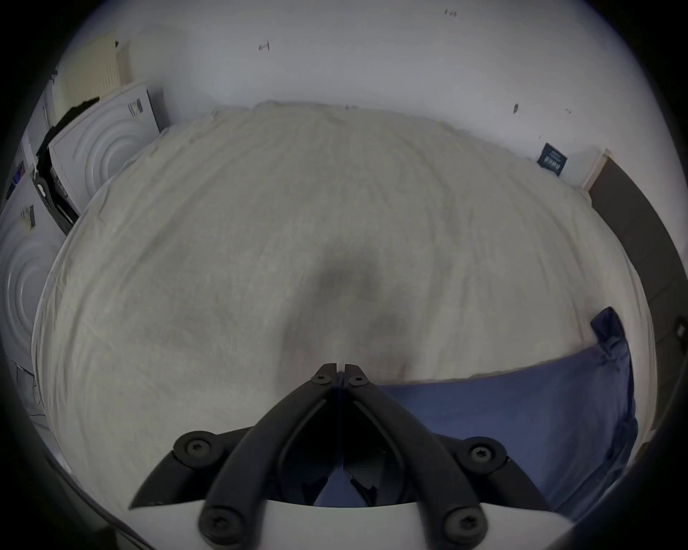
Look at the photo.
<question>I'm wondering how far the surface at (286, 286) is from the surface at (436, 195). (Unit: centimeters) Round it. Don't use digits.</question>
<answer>Twenty-one centimetres</answer>
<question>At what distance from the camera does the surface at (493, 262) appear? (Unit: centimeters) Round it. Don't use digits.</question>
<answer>Eighteen centimetres</answer>
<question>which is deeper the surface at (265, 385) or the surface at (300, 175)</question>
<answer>The surface at (300, 175)</answer>
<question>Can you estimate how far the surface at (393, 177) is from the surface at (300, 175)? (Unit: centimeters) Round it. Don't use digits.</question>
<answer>Twelve centimetres</answer>
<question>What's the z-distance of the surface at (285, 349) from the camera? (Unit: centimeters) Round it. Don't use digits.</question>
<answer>Thirteen centimetres</answer>
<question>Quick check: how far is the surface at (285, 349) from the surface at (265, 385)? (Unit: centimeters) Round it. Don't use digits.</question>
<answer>Three centimetres</answer>
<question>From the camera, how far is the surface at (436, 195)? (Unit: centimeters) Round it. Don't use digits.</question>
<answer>Twenty-three centimetres</answer>
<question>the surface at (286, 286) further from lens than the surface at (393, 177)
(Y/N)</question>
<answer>N</answer>
